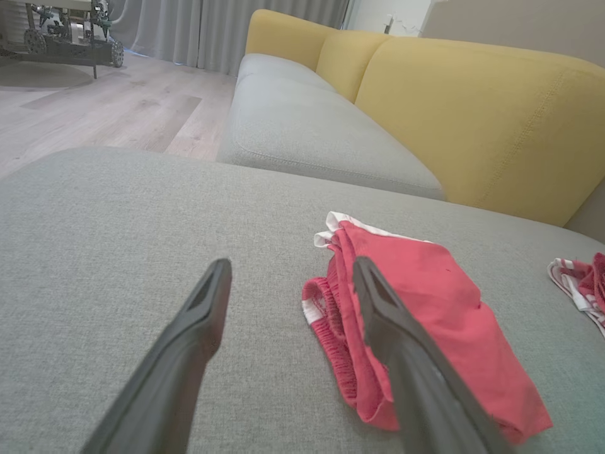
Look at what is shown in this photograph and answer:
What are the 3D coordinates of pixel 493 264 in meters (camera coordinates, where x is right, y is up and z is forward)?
(0.230, -0.045, 0.379)

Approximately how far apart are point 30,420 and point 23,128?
4.795 ft

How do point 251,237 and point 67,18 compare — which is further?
point 67,18

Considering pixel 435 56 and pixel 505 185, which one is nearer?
pixel 505 185

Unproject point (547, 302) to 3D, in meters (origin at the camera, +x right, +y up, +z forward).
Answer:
(0.269, -0.083, 0.343)

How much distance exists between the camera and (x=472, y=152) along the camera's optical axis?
2.458ft

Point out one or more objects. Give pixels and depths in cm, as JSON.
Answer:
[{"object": "yellow backrest", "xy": [485, 113], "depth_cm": 73.0}]

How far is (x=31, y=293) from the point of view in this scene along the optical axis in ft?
0.67

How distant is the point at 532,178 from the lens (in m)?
0.69

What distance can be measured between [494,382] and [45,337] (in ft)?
0.92

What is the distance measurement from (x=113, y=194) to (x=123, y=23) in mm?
3439

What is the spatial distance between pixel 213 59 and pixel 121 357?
3.41 meters

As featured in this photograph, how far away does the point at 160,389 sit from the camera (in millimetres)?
58

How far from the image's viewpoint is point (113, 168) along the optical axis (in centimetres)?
37.7

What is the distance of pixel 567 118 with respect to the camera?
24.48 inches

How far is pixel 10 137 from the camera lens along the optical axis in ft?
3.47

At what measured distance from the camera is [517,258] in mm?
408

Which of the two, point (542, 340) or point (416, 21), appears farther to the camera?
point (416, 21)
